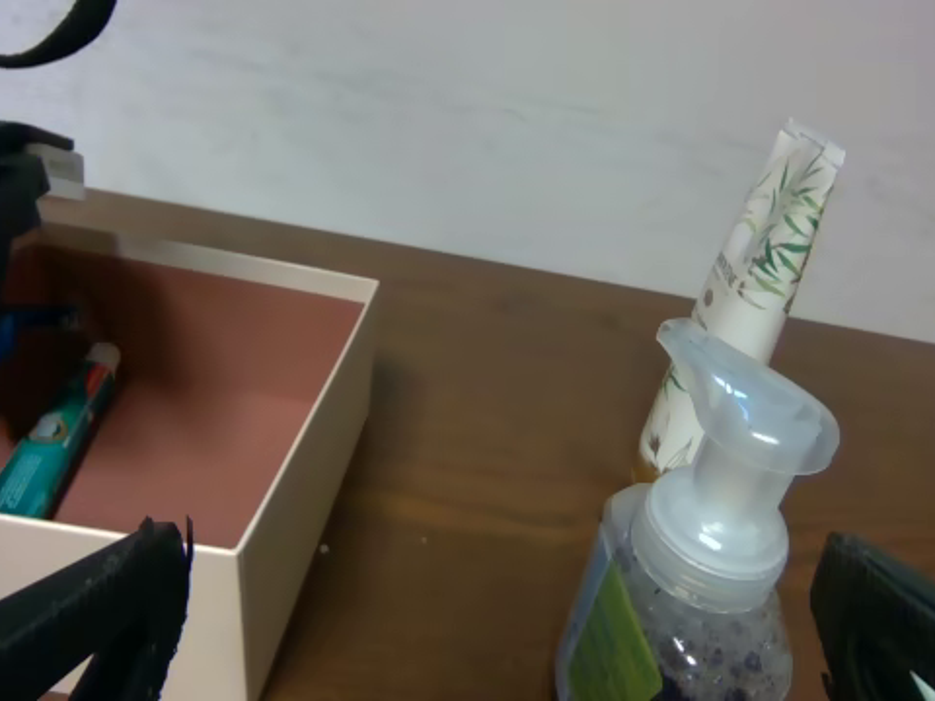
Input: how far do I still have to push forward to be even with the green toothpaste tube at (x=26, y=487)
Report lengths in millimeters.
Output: 154 millimeters
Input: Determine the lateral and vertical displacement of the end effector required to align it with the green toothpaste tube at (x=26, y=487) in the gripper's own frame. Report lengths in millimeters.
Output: left: 211 millimeters, down: 101 millimeters
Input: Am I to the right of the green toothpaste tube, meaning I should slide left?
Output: yes
